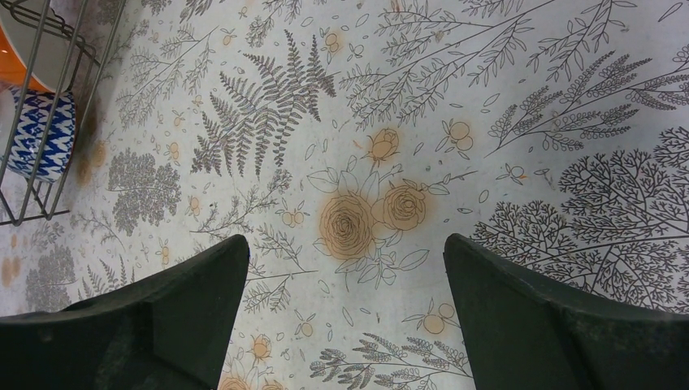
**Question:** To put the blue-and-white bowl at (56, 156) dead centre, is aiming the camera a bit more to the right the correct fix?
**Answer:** no

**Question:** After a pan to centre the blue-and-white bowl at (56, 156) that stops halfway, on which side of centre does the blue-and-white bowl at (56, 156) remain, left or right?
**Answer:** left

